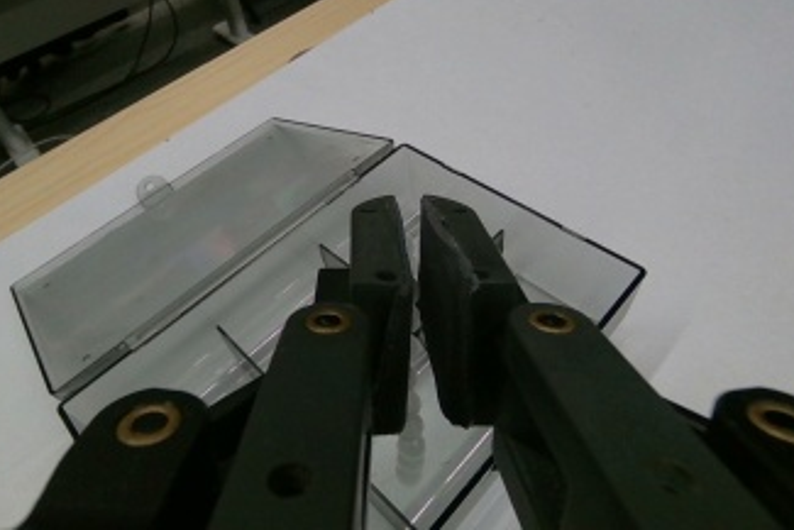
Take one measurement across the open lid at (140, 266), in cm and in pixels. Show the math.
Real size ≈ 18.4 cm
Endpoints: (32, 348), (327, 127)
Size in the image = √((327 − 32)² + (348 − 127)²) = 369 px
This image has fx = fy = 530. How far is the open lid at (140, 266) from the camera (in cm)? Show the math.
Depth = focal length × real size ÷ size in the image = 530 × 18.4 ÷ 369 = 26.4 cm
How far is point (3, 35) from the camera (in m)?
1.33
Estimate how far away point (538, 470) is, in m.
0.07
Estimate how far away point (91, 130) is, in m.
0.42
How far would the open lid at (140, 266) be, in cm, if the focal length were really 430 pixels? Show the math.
Depth = focal length × real size ÷ size in the image = 430 × 18.4 ÷ 369 = 21.4 cm
